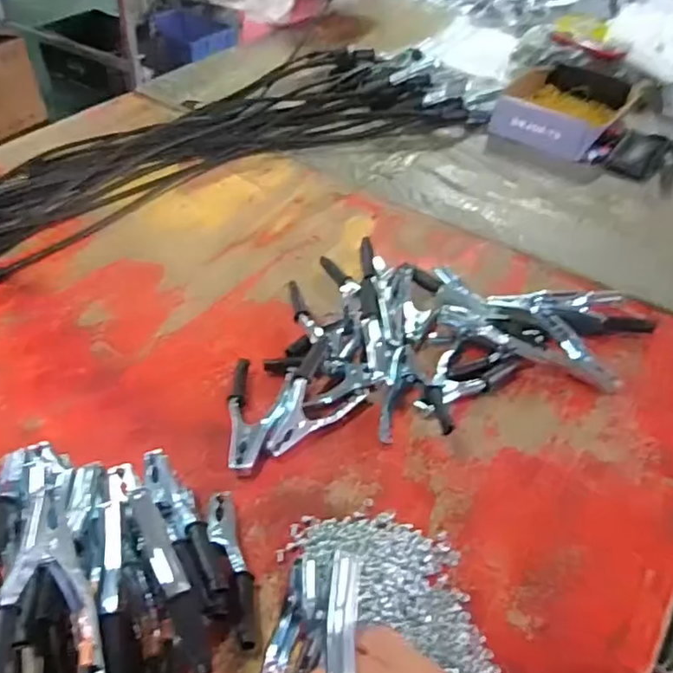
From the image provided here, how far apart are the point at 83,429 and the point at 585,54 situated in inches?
51.51

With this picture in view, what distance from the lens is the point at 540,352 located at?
2.397 ft

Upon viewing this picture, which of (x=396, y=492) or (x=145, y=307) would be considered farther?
(x=145, y=307)

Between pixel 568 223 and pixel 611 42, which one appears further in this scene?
pixel 611 42

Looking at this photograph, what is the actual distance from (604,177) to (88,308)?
2.977 feet

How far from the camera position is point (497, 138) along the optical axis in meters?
1.182

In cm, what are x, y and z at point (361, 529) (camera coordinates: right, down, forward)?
(2.3, 18.9, 55.9)

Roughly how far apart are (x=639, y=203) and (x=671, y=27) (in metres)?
0.661

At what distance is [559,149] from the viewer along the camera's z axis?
1147 mm

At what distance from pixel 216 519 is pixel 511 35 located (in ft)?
5.379

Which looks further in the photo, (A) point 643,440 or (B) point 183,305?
(B) point 183,305

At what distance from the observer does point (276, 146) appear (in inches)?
44.24

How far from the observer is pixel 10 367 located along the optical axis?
69.2 centimetres

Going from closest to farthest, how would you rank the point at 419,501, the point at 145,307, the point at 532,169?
the point at 419,501, the point at 145,307, the point at 532,169

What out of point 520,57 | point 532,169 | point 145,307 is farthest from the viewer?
point 520,57

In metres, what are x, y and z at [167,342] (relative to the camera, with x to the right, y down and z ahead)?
(-0.217, 0.009, 0.736)

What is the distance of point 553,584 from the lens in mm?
547

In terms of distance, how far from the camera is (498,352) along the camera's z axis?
72.8 cm

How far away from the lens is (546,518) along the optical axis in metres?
0.598

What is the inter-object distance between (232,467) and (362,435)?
150mm

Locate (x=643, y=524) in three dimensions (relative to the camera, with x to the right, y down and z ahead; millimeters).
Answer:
(305, 190, 597)

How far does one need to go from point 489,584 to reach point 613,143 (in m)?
0.932

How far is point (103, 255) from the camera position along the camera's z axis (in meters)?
0.869
